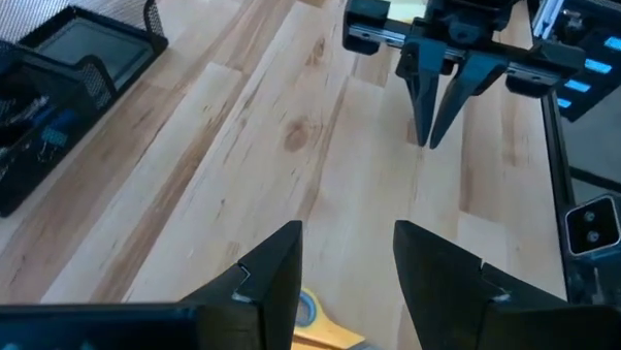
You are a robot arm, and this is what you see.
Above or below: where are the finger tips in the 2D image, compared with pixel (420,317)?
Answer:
above
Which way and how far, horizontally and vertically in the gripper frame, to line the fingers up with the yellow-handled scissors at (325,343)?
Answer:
0.9 cm to the left and 12.4 cm down
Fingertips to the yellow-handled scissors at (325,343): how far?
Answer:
14.5 cm
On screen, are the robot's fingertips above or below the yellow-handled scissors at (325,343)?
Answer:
above
